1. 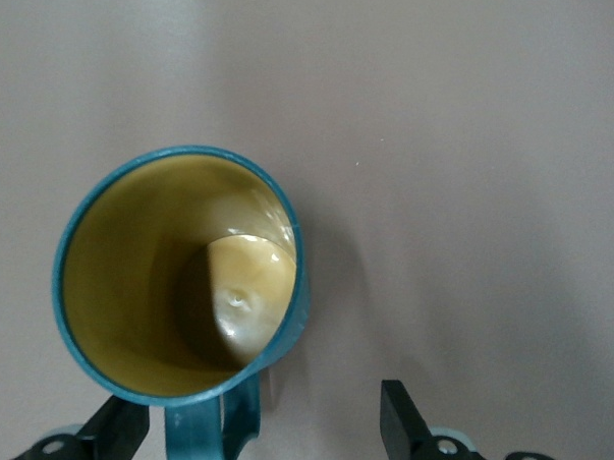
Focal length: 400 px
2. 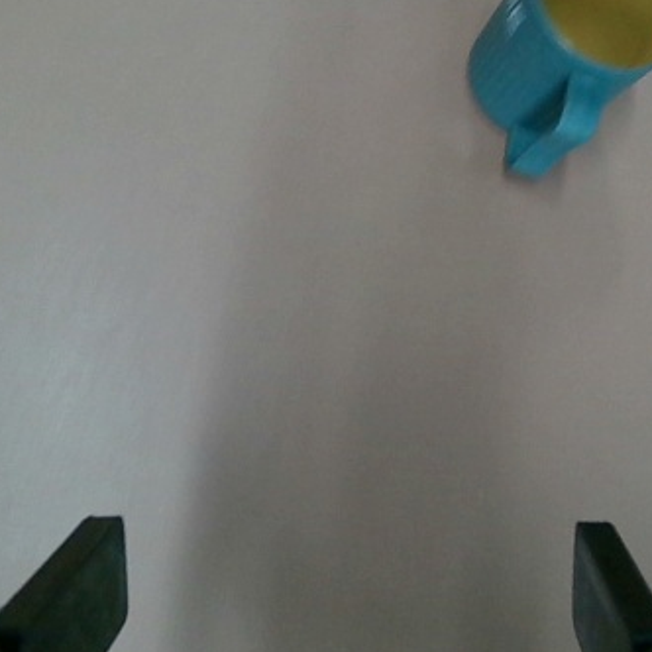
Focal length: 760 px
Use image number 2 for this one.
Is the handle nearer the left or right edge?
Right.
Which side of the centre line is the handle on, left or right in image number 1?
Left.
